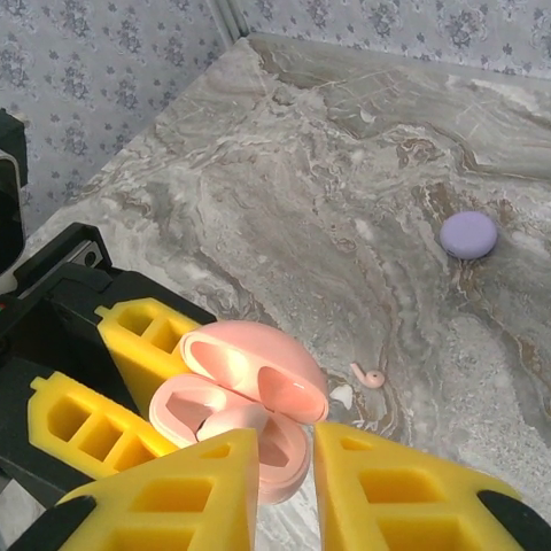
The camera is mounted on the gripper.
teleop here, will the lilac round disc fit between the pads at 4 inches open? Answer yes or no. yes
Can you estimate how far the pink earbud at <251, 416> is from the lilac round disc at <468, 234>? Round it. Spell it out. fourteen inches
